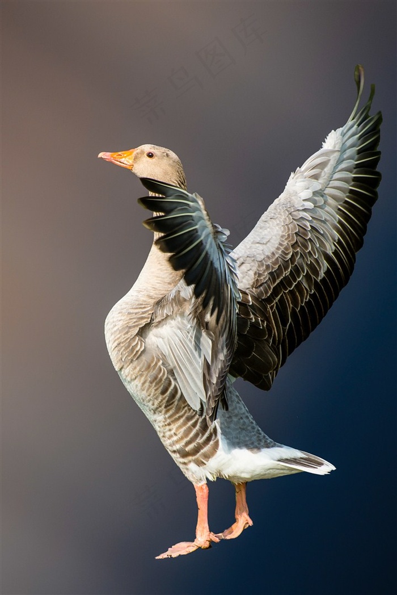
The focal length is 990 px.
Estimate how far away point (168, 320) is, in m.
1.50
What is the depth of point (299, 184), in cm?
169.0
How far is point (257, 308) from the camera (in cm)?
163.2
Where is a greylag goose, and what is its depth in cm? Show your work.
Location: (237, 309)
Edges: (162, 555), (358, 66)
Apparent size = √((358 − 162)² + (555 − 66)²) = 527 px
Physical size ≈ 83.0 cm
Distance from the camera = focal length × physical size ÷ apparent size = 990 × 83.0 ÷ 527 = 155.9 cm
